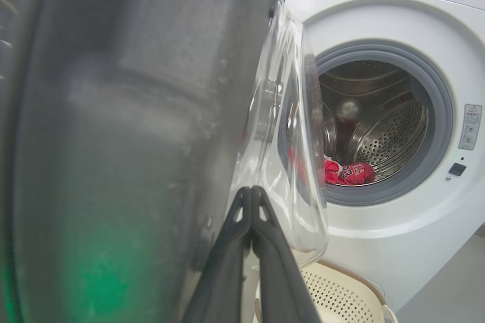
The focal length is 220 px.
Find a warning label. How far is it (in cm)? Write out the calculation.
Location: (473, 110)
Edge pixels: (467, 149), (474, 105)
Size in pixels = √((474 - 467)² + (149 - 105)²) = 45 px
Physical size ≈ 7.8 cm
Distance from the camera = focal length × physical size / size in pixels = 220 × 7.8 / 45 = 38.1 cm
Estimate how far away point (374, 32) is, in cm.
37.0
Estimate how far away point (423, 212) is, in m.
0.444
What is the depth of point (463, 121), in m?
0.373
